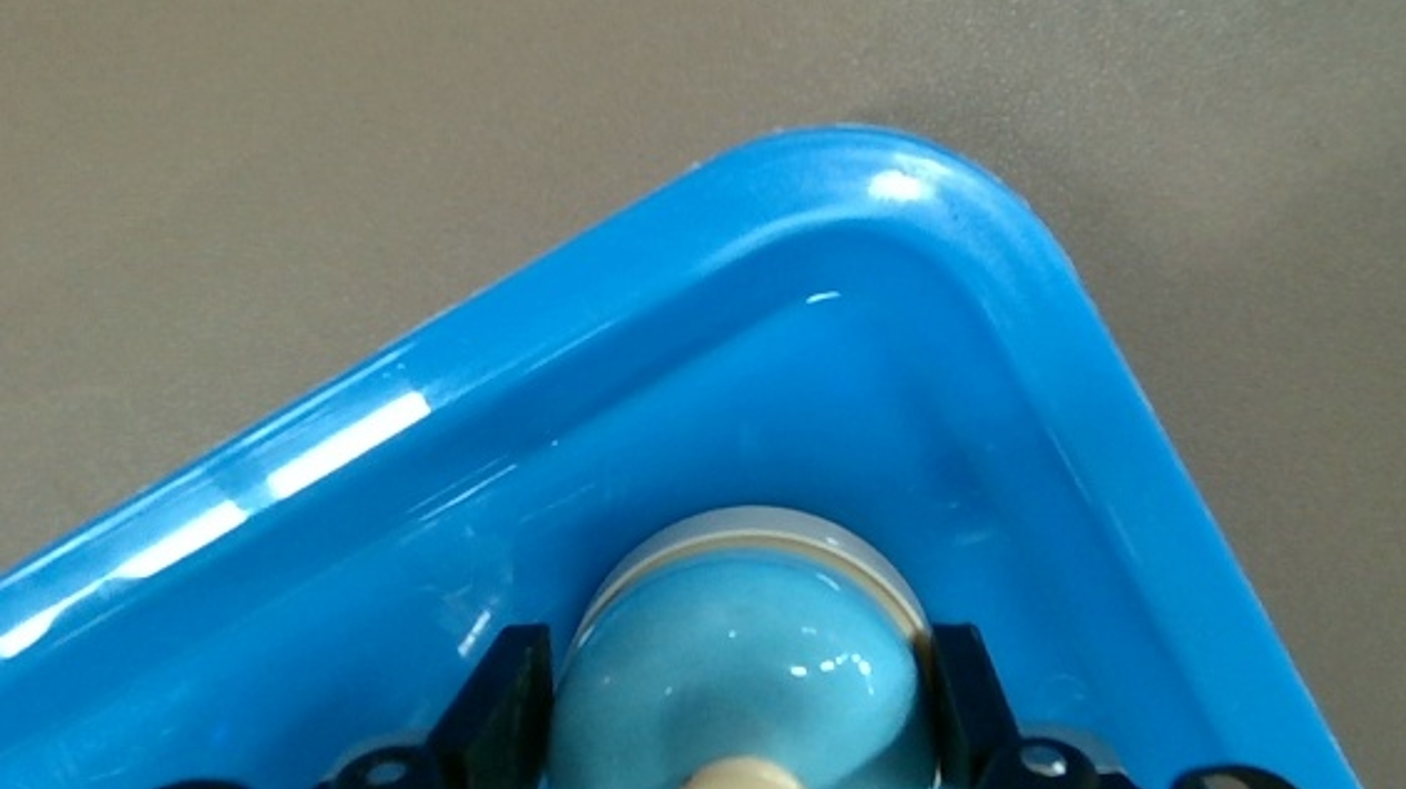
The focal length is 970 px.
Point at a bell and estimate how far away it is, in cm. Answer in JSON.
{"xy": [735, 705], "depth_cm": 12.5}
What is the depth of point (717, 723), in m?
0.125
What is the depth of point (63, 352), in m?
0.169
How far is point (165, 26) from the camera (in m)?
0.167
